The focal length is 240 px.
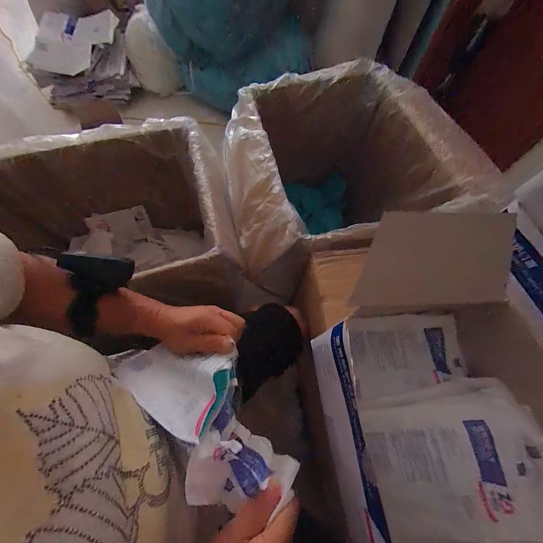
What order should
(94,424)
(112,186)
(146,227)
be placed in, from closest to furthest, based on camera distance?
(94,424) → (112,186) → (146,227)

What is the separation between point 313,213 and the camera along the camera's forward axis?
1.029 m

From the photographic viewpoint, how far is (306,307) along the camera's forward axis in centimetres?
54.2

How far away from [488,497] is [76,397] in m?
0.402

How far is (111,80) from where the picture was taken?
1.393 meters

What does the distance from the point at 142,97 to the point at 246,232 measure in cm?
157.5

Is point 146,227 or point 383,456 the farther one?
point 146,227

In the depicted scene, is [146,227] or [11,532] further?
[146,227]

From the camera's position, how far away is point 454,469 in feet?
0.841

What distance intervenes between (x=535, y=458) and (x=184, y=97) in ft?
7.064

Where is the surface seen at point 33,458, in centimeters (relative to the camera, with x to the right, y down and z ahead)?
(-14.1, 11.1, 14.2)

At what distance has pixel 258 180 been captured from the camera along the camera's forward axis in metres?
0.593

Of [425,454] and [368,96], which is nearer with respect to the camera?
[425,454]

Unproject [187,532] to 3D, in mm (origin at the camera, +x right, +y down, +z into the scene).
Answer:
(-78, 241, 221)

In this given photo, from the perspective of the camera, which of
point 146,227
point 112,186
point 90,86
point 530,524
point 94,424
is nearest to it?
point 94,424

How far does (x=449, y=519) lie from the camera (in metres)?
0.249

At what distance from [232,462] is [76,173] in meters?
0.820

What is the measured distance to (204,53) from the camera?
126.0cm

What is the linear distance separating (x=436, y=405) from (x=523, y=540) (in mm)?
130

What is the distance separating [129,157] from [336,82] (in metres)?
0.665

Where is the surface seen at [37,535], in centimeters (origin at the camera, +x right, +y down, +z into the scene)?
(-12.9, 14.6, 13.2)

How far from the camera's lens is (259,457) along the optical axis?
24.3 cm

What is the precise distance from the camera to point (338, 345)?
0.890 feet
